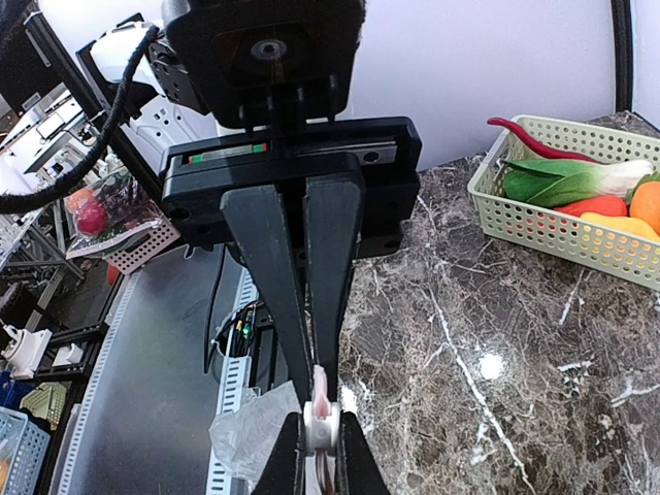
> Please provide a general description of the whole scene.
A black robotic gripper with two long fingers extends over a dark marbled surface, meeting another pair of dark fingers near the bottom of the view. A perforated basket of colourful produce stands on the surface to the right. To the left are a grey panel, cables, further baskets and assorted equipment.
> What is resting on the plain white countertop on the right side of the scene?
The countertop is dark and marbled; a basket of produce rests on it.
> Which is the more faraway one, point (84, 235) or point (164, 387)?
point (84, 235)
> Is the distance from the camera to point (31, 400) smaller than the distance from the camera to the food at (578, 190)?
no
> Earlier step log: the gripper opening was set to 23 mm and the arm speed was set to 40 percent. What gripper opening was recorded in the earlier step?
23 mm
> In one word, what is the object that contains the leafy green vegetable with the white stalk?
Basket
